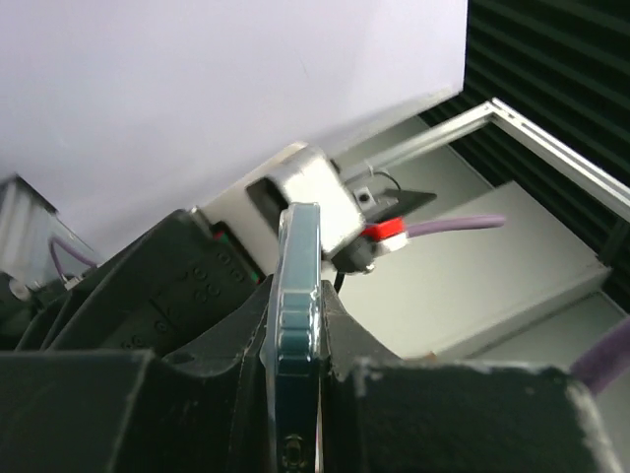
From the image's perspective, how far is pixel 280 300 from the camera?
0.284 ft

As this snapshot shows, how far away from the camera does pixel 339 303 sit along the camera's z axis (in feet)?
0.375

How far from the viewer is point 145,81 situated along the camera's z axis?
63.8 centimetres

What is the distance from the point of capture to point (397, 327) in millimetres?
2373

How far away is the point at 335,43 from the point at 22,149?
57.7 cm

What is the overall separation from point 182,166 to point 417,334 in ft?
6.294

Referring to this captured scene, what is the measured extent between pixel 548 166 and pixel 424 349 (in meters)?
1.450

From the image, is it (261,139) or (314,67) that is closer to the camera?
(314,67)

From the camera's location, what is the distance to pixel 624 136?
185.1 cm

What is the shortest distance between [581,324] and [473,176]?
4.447 ft

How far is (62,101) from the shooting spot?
60.2 centimetres

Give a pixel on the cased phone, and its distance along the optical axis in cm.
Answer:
[296,258], 10.0 cm

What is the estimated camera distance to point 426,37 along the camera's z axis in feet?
2.689

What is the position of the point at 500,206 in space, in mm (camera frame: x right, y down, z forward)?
(1351, -247, 2772)

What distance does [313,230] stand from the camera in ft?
0.371

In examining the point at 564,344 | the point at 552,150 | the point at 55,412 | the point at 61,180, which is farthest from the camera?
the point at 564,344

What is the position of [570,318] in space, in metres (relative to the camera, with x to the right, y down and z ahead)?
(1.573, 0.476, 2.339)

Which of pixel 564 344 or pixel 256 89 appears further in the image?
pixel 564 344
